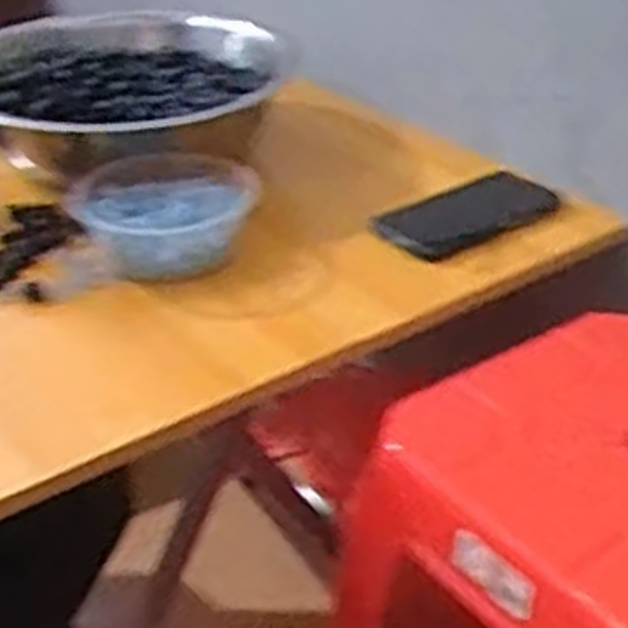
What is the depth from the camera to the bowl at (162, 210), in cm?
92.6
